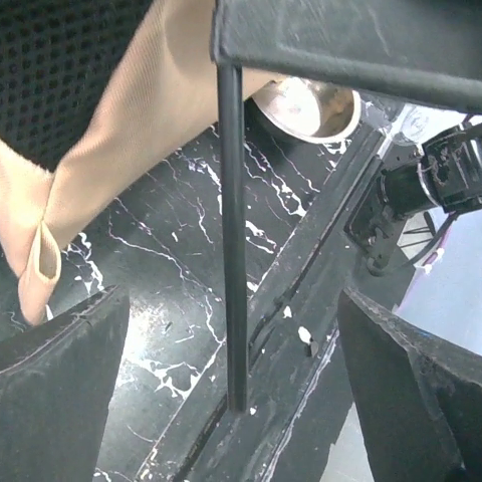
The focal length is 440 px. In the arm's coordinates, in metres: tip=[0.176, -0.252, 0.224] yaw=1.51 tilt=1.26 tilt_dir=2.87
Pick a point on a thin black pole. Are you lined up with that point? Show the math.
Thin black pole: at (229, 74)
Spot straight below the gripper: (81, 345)
Gap right in the image ≈ -0.034 m, after correcting for the viewing angle (in raw pixels, the point is right of the landing spot)
Gap up in the image ≈ 0.038 m
Image right, in the arm's axes = (cos(yaw), sin(yaw)) = (cos(1.51), sin(1.51)) = (0.061, 0.998)
Image up, in the arm's axes = (-sin(yaw), cos(yaw)) = (-0.998, 0.061)
Move = gap right × image right + gap up × image up = -0.034 × (0.061, 0.998) + 0.038 × (-0.998, 0.061) = (-0.040, -0.032) m
New position = tip + move = (0.176, -0.252) + (-0.040, -0.032) = (0.136, -0.284) m
Distance to move = √((-0.040)² + (-0.032)²) = 0.051 m
Lined up (within 0.02 m)? 0.051 ≥ 0.02, so no
